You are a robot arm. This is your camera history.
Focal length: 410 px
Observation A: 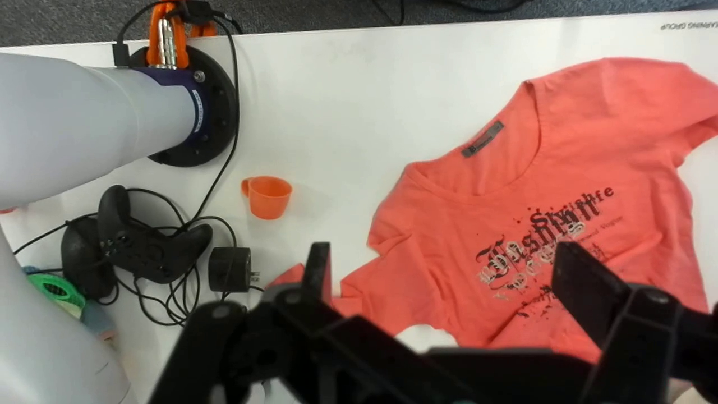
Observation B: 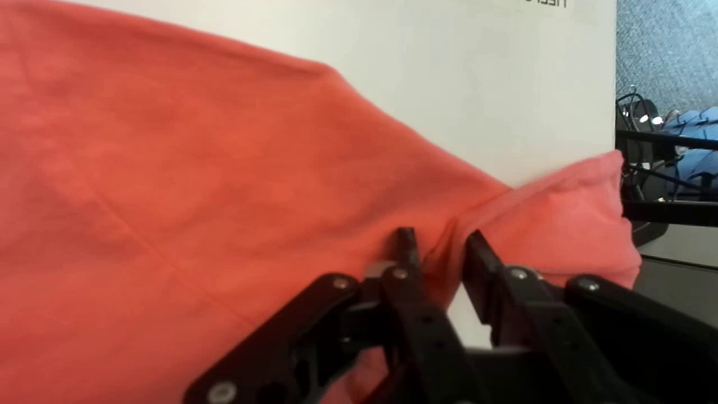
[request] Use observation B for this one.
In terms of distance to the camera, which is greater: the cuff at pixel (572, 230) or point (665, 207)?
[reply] point (665, 207)
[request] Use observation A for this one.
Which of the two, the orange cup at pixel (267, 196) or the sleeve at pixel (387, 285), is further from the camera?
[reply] the sleeve
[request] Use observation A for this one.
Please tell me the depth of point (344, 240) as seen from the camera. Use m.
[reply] 0.602 m
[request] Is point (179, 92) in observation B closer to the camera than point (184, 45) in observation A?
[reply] yes
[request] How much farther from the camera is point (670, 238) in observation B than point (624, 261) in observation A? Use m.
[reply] 0.152 m
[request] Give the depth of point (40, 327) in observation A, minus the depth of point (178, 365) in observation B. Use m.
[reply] 0.131 m
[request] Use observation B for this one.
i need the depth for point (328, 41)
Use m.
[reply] 0.160 m
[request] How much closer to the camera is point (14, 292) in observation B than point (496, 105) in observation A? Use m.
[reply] 0.418 m
